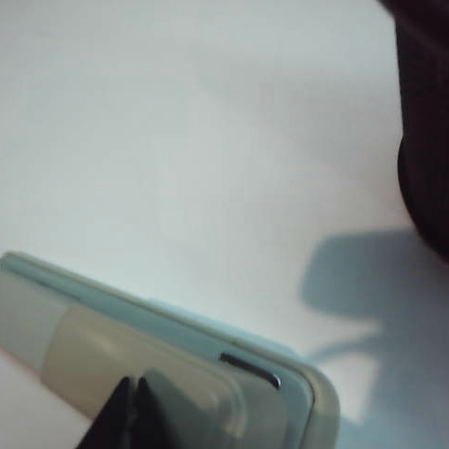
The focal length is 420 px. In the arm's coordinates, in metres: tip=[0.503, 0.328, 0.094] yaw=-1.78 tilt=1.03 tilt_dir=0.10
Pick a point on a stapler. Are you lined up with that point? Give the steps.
Stapler: pixel (152, 355)
Going straight down, the gripper lands at: (152, 390)
Gap right in the picture ≈ -0.001 m
Gap up in the picture ≈ 0.008 m
Picture right, in the arm's axes = (cos(yaw), sin(yaw)) = (cos(-1.78), sin(-1.78)) = (-0.208, -0.978)
Picture up, in the arm's axes = (-sin(yaw), cos(yaw)) = (0.978, -0.208)
Move = gap right × picture right + gap up × picture up = -0.001 × (-0.208, -0.978) + 0.008 × (0.978, -0.208) = (0.008, -0.001) m
Target = tip + move = (0.503, 0.328) + (0.008, -0.001) = (0.511, 0.327) m
Length of the move = √(0.008² + (-0.001)²) = 0.008 m
Lined up (within 0.02 m)? 0.008 < 0.02, so yes
